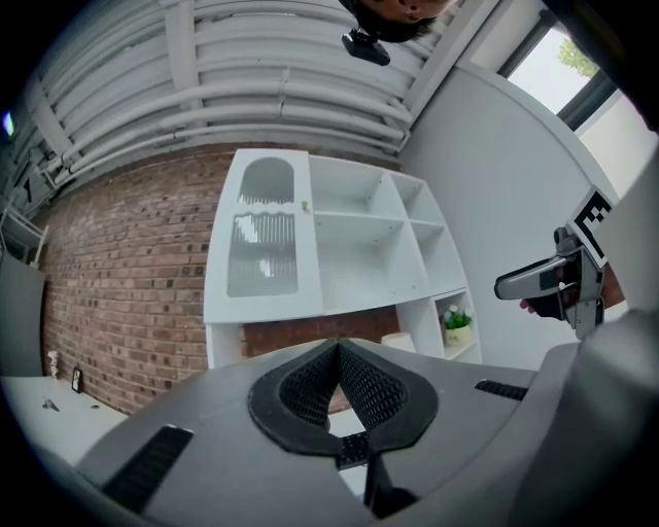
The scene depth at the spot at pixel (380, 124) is 970 mm.
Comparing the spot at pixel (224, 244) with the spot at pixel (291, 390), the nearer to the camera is the spot at pixel (291, 390).
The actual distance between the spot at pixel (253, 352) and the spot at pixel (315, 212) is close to 611 mm.
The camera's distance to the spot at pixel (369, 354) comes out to 83 mm.
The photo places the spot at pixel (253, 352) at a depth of 556 mm.
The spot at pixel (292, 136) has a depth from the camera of 1031 mm.
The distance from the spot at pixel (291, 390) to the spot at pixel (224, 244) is 428 mm.
